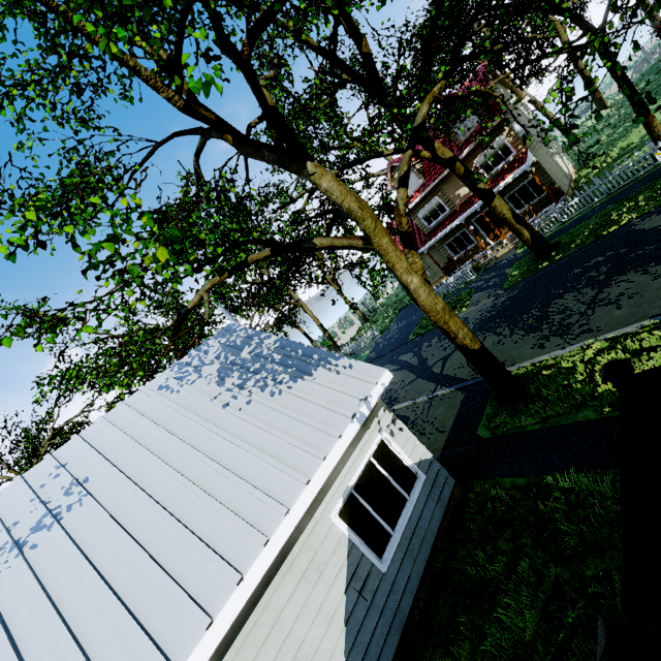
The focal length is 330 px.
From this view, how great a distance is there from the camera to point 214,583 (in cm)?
420

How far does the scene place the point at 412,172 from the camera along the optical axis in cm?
2312

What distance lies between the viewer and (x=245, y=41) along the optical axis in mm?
6332

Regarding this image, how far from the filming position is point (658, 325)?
23.6 ft

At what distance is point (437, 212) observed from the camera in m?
23.7

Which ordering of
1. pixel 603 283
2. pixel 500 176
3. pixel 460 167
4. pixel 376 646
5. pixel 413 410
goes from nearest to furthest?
pixel 376 646 → pixel 603 283 → pixel 413 410 → pixel 460 167 → pixel 500 176

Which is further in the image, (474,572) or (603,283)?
(603,283)

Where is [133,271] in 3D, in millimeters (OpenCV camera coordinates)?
(-2103, -635, 3533)

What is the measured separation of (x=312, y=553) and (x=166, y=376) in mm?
4976

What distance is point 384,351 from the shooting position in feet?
77.5

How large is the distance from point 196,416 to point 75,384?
7.19 meters

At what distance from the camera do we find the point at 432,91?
8.20 meters

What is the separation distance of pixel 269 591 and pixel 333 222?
8.20 m

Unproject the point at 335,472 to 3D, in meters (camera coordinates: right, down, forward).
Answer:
(0.08, 2.54, 5.92)

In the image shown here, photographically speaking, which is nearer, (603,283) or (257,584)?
(257,584)

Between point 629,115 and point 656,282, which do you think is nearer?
point 656,282

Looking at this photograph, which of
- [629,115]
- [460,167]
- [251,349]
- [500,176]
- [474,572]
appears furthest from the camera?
[629,115]

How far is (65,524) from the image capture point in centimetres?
513

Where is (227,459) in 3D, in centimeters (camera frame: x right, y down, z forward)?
(-176, 221, 568)

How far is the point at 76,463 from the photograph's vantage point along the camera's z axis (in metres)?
6.07

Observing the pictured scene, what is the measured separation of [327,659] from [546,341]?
9.43 metres

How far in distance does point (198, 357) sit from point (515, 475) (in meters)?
7.54

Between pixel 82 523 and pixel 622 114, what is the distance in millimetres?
42855
